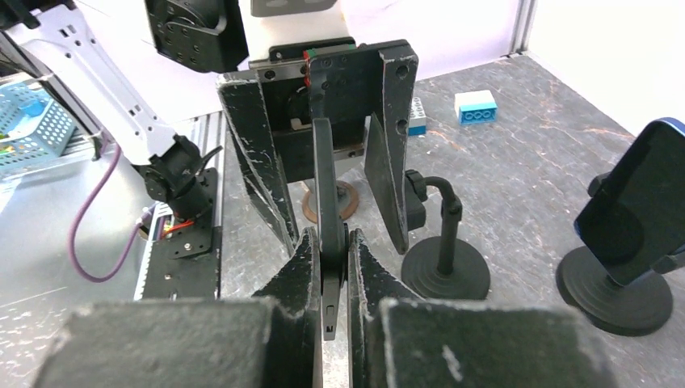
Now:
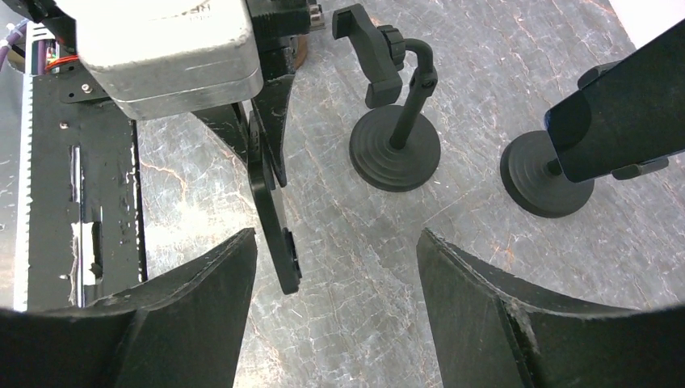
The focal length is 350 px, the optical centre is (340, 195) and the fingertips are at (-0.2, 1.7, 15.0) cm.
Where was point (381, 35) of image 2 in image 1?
[405, 176]
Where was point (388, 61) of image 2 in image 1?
[411, 194]
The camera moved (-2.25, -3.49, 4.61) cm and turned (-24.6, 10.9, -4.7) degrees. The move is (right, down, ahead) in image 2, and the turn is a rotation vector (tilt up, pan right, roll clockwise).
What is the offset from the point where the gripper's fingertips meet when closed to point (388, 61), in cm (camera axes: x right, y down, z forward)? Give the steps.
Same point in image 1: (411, 194)
Lens distortion: small
Corrected for the turn = (411, 194) rotated by (24.6, -10.9, 4.7) degrees = (352, 39)
Parallax in x = 352 - 388 = -36 px
Pixels from centre = 352 - 340 = 12 px
Depth = (focal length * move right - pixels from centre * move ahead) / parallax = (350 * (-2.25) - 12 * 4.61) / (-36) = (-787.5 - 55.32) / (-36) = -842.82 / (-36) = 23.4 cm
Right of the camera = (x - centre x) * depth / focal length = (388 - 340) * 23.4 / 350 = 3.2 cm
Down from the camera = (y - centre y) * depth / focal length = (61 - 195) * 23.4 / 350 = -9.0 cm
Offset = (right, down, depth) - fingertips = (3.2, -9.0, 23.4) - (-0.2, 1.7, 15.0) = (3.4, -10.7, 8.4) cm
If I closed now, would that point be between the fingertips? no
